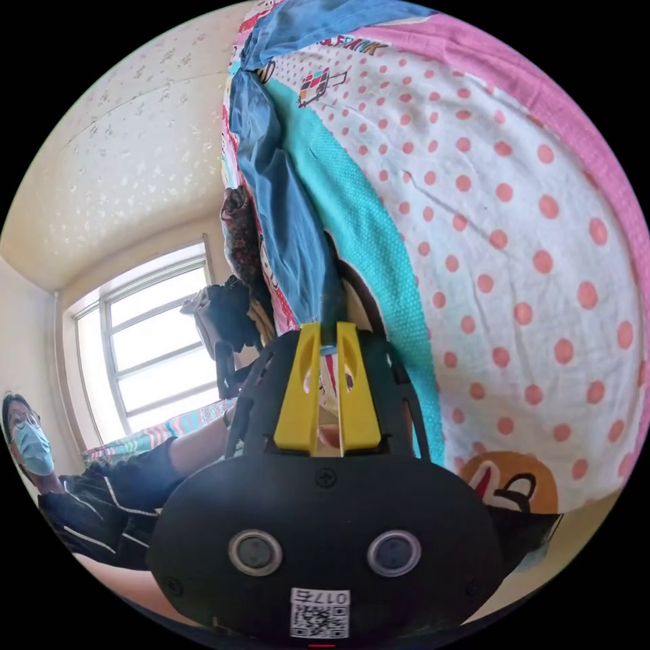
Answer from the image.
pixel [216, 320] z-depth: 58.6 cm
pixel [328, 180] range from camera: 12.5 cm
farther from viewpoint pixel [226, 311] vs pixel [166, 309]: pixel [166, 309]
